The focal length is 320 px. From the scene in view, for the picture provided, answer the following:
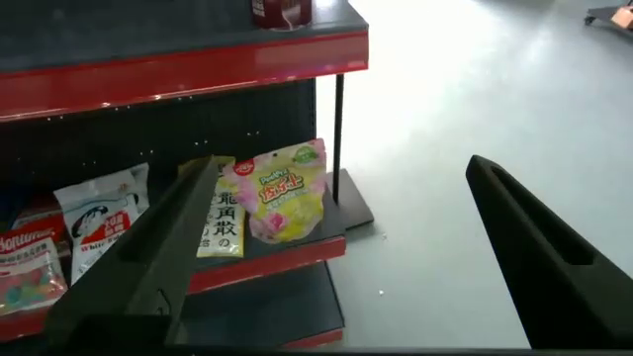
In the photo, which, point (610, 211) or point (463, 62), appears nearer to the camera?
point (610, 211)

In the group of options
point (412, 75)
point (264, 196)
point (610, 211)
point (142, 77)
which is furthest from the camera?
point (412, 75)

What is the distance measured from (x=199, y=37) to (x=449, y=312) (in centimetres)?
120.5

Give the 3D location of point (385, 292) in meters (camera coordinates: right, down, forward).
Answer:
(0.249, 0.414, 1.210)

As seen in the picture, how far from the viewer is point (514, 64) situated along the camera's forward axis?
2.164 meters

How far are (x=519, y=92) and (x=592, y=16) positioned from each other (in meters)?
1.302

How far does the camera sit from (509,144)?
5.622ft

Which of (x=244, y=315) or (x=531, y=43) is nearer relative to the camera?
(x=244, y=315)

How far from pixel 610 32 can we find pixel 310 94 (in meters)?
2.973

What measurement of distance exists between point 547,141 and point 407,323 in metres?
1.298

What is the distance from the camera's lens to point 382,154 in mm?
1626

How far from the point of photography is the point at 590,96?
201.2 centimetres

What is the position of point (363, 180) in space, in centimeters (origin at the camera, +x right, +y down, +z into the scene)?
(21.2, 0.2, 152.0)

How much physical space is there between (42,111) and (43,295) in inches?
17.75

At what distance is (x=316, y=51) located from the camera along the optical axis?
1.112 ft

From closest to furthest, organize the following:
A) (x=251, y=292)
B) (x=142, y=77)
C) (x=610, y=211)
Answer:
1. (x=142, y=77)
2. (x=251, y=292)
3. (x=610, y=211)

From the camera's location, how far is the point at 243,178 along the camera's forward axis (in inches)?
21.36

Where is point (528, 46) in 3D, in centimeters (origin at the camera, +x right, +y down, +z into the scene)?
(148.7, -94.3, 230.8)

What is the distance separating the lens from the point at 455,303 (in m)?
1.195

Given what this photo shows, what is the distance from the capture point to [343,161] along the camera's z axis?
1.586 metres

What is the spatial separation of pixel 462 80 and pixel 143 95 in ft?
6.870

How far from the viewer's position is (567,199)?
151.4 centimetres

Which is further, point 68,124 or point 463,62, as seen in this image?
point 463,62
